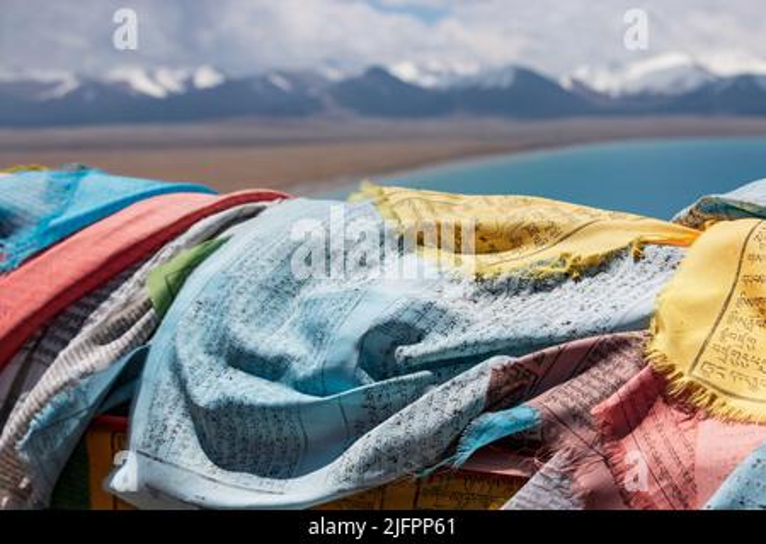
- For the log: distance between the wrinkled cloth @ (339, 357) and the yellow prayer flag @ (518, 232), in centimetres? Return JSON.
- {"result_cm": 15.9}
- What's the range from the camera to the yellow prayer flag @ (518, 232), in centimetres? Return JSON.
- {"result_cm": 104.9}
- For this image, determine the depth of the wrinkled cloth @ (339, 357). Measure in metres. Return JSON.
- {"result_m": 0.978}
